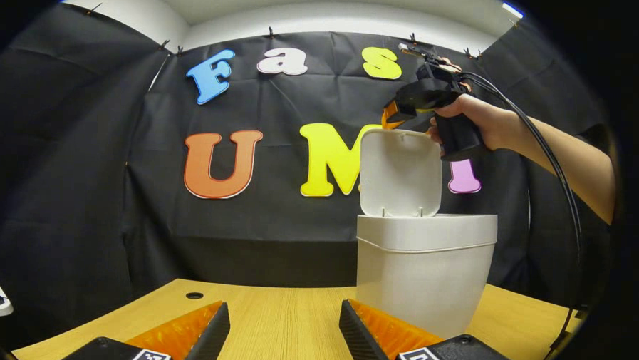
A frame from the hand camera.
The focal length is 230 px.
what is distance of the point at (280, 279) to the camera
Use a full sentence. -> Judging by eye, the point at (280, 279) is 25.3 inches from the camera.
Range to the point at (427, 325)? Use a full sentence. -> The distance between the lens and the point at (427, 325) is 8.8 inches.
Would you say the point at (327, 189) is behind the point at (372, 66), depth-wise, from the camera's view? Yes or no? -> No
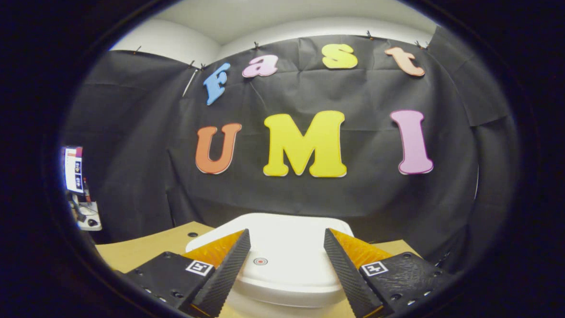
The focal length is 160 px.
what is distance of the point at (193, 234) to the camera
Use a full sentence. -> Judging by eye, the point at (193, 234) is 22.9 inches from the camera.
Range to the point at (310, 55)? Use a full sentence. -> The distance between the lens and the point at (310, 55) is 25.9 inches.
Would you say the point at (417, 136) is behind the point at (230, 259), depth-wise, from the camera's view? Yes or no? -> Yes
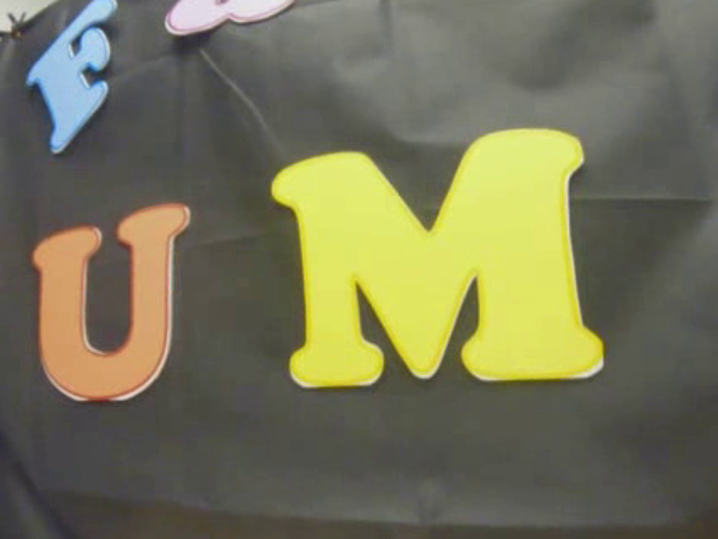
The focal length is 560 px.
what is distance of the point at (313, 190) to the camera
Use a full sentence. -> Judging by eye, the point at (313, 190) is 24.8 inches from the camera.
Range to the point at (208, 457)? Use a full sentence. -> The distance between the lens and the point at (208, 457) is 25.3 inches.
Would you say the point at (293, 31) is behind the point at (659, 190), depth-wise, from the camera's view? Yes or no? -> Yes
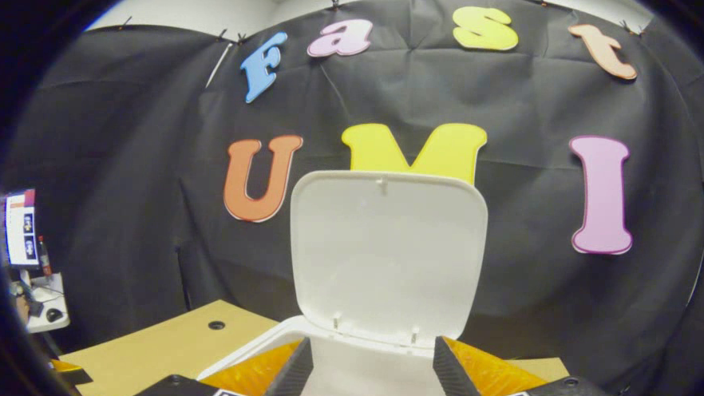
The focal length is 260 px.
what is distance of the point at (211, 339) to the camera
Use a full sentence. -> Judging by eye, the point at (211, 339) is 20.7 inches from the camera.
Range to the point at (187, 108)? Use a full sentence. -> The distance between the lens and the point at (187, 108) is 35.9 inches.
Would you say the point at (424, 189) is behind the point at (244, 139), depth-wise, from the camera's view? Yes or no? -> No
